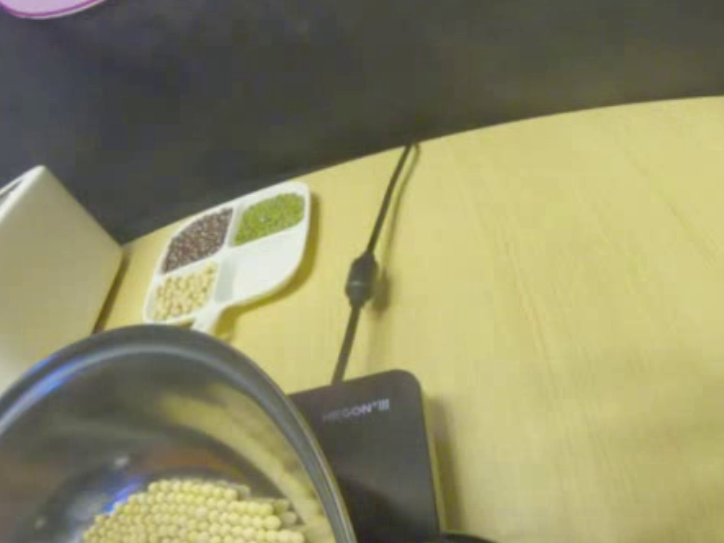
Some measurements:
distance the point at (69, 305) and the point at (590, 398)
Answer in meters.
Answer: About 0.431 m.
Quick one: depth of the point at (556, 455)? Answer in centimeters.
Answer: About 23.4 cm.
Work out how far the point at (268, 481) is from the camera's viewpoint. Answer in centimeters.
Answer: About 19.2 cm.
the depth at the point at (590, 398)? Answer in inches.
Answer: About 9.9 in.
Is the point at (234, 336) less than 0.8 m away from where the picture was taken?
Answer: Yes.
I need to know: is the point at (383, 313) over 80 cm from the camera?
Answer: No.
